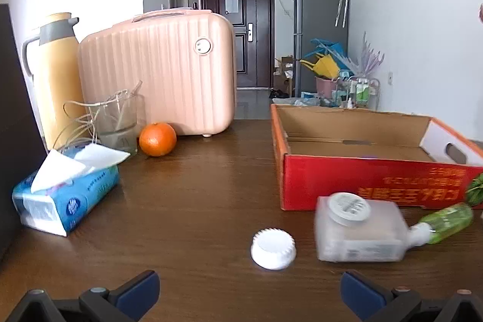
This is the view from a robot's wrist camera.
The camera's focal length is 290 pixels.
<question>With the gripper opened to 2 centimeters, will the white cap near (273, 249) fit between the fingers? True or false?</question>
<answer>False</answer>
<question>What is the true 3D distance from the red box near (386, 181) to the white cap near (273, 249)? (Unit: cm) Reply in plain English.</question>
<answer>The distance separating the red box near (386, 181) and the white cap near (273, 249) is roughly 15.7 centimeters.</answer>
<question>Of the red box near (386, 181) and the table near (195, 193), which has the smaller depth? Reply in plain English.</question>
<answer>Weighing the red box near (386, 181) against the table near (195, 193) for camera distance, the nearer is the red box.</answer>
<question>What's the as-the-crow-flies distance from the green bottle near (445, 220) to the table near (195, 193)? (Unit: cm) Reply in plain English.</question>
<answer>The estimated distance from the table near (195, 193) to the green bottle near (445, 220) is 30.6 centimeters.</answer>
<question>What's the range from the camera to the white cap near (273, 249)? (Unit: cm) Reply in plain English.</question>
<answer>In camera coordinates, the white cap near (273, 249) has a depth of 25.7 centimeters.</answer>
